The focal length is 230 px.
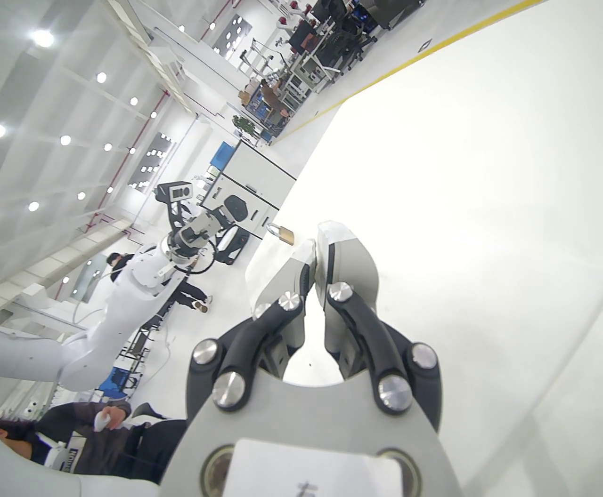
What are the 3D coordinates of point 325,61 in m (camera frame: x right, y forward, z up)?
(0.352, 4.290, 3.444)

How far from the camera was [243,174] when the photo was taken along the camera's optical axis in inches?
99.35

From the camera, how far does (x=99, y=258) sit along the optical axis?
5.001m

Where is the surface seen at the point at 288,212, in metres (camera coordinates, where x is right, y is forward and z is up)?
(-0.048, 0.608, 0.070)

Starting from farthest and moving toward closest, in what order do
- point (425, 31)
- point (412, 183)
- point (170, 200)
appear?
point (425, 31) → point (170, 200) → point (412, 183)

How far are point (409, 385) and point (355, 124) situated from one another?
0.548m

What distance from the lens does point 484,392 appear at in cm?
13.6

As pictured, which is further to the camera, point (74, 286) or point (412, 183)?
point (74, 286)

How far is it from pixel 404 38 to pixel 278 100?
139.52 inches

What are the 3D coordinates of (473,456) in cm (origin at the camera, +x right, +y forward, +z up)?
(10.0, 12.4, -13.3)

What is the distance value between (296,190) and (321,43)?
15.939ft

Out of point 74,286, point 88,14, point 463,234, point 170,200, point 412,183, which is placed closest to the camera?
point 463,234

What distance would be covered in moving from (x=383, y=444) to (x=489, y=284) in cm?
16.3

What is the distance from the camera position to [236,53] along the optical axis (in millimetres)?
5400

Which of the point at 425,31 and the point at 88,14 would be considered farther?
the point at 88,14

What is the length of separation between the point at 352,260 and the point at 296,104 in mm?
6379

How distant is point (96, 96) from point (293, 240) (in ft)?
18.520

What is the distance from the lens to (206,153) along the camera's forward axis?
19.103 feet

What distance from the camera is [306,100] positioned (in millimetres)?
5642

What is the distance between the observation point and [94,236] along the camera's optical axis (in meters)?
5.015

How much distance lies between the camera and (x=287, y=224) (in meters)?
0.567

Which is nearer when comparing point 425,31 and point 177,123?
point 425,31

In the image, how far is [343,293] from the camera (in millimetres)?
87
